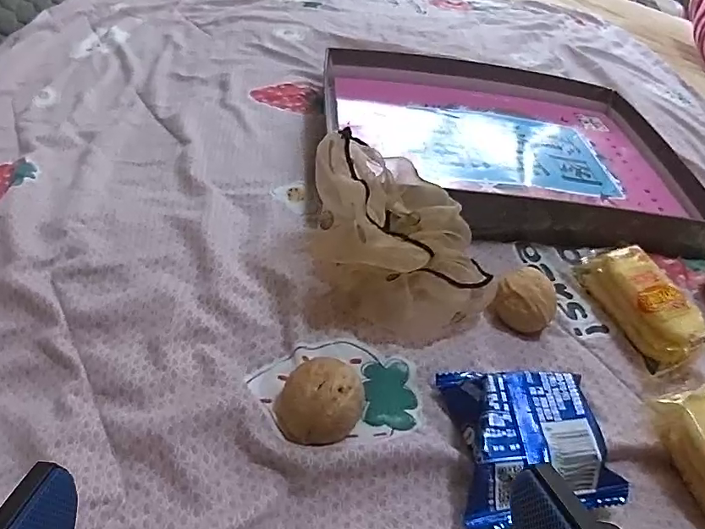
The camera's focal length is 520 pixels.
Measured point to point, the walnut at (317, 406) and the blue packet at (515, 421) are 79 mm apart.
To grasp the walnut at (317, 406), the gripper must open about 35 mm.
